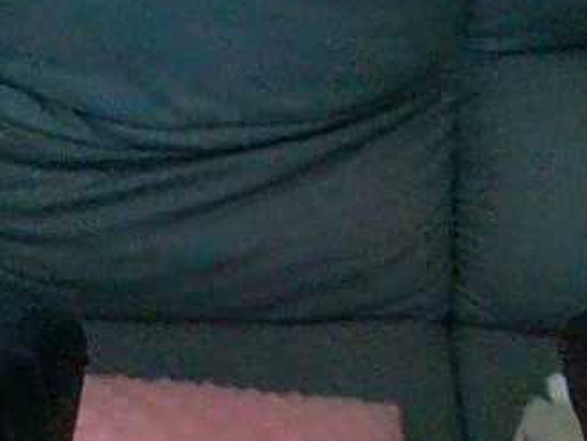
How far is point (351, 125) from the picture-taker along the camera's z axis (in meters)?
0.603

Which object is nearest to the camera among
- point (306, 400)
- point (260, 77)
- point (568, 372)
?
point (568, 372)

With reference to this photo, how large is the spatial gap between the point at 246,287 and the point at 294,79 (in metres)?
0.177

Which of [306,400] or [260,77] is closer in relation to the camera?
[306,400]

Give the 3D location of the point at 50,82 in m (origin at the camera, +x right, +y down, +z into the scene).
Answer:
(-0.195, -0.110, 0.586)

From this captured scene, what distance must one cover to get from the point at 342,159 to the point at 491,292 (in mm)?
171

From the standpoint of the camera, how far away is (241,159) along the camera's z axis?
598 millimetres

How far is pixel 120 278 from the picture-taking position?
0.616 meters

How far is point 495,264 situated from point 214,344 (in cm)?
24.6

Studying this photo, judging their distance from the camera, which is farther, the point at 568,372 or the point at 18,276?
the point at 18,276

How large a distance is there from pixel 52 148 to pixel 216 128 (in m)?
0.138

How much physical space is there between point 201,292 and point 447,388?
8.61 inches

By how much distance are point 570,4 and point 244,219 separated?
30.2 cm

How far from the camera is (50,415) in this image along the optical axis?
8.2 cm

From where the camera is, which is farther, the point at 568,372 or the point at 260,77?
the point at 260,77

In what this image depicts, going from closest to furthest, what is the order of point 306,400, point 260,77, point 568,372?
point 568,372 < point 306,400 < point 260,77

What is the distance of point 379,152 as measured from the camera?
611 mm

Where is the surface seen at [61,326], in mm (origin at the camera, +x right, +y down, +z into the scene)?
(-30, 14, 91)

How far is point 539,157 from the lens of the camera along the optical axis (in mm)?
596

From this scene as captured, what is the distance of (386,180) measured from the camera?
614 mm

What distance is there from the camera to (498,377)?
56.8 centimetres

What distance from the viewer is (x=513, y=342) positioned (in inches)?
23.88

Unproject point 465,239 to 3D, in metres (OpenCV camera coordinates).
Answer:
(0.146, 0.017, 0.623)
